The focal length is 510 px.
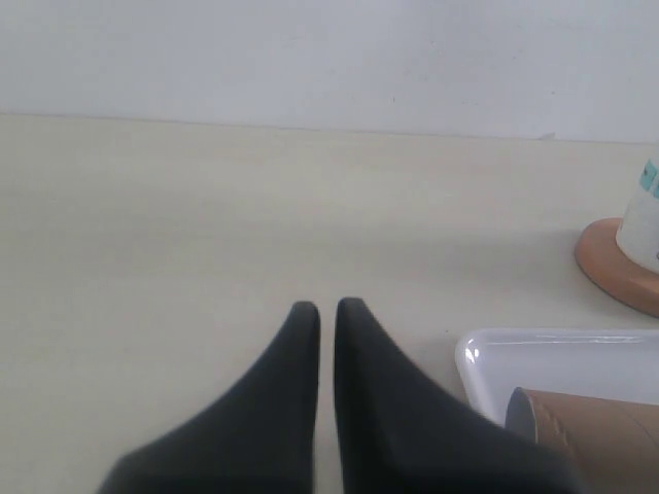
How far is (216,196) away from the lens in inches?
20.53

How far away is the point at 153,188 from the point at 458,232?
31.2 cm

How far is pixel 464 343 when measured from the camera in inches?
14.31

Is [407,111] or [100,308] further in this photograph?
[407,111]

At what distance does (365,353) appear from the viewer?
9.0cm

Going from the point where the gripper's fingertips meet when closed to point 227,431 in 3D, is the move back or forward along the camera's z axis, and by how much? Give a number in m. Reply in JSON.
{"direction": "back", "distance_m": 0.057}

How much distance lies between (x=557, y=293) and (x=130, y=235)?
0.373m

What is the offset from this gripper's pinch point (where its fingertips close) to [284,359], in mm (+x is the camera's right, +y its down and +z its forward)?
(-9, -9, -33)

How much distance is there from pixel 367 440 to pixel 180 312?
33.4 cm

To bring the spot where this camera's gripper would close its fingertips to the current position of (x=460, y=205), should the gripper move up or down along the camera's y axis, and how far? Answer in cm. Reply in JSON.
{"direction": "up", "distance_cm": 5.2}

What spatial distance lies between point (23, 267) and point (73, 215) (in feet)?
0.257

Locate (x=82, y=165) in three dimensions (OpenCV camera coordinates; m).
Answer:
(-0.266, -0.064, 0.556)

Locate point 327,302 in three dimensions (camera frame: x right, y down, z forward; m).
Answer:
(0.000, 0.062, 0.400)

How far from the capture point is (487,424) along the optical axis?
2.64 inches

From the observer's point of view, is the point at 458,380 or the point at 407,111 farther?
the point at 407,111

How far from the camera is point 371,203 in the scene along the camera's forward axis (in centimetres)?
53.1

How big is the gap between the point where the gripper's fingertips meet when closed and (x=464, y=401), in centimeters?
24.2

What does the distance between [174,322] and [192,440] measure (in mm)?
327

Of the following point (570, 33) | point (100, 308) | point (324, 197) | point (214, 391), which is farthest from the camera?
point (570, 33)

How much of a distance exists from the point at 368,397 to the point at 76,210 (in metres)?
0.476

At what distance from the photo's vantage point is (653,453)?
22.2cm

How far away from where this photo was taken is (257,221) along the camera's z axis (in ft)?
1.597

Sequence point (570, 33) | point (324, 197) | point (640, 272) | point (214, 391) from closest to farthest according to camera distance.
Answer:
1. point (214, 391)
2. point (640, 272)
3. point (324, 197)
4. point (570, 33)

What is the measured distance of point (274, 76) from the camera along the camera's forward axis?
64.3 centimetres

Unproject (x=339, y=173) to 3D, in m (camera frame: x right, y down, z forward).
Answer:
(0.014, -0.058, 0.584)

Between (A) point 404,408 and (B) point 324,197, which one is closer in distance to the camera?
(A) point 404,408

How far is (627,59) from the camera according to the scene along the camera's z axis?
0.643 m
